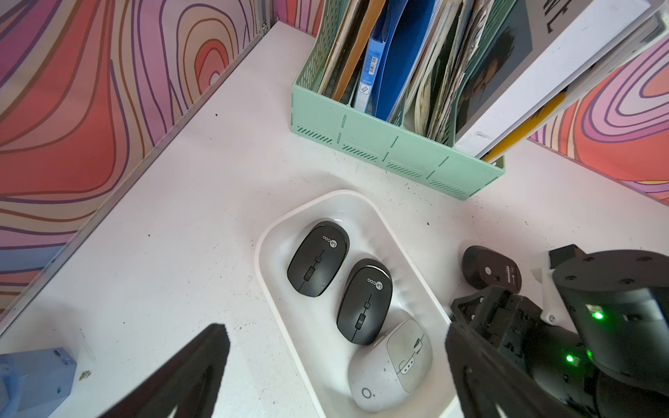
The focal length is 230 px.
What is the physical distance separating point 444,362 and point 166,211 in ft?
1.244

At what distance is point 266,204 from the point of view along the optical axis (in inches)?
13.33

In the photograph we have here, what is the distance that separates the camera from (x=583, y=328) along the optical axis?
15.3cm

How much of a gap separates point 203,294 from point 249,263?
0.197 feet

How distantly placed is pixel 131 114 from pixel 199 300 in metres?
0.267

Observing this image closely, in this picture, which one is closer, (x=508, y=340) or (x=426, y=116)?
(x=508, y=340)

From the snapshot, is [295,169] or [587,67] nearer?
[587,67]

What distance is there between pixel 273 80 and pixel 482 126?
0.355 m

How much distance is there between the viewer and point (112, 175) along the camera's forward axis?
1.110ft

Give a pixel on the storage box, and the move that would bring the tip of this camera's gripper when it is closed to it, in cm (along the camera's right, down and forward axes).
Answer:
(339, 194), offset (0.6, -6.5, 21.5)

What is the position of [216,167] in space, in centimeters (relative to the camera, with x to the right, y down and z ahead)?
(-17.6, -5.3, 34.6)

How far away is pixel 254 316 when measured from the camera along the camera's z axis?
281 mm

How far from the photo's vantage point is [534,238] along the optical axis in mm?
412

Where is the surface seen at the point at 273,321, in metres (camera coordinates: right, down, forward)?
(-0.075, 0.131, 0.282)

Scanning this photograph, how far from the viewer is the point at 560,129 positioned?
508mm

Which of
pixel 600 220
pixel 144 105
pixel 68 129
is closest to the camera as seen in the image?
pixel 68 129

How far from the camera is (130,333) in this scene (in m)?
0.253

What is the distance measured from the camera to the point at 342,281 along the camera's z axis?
31.6cm
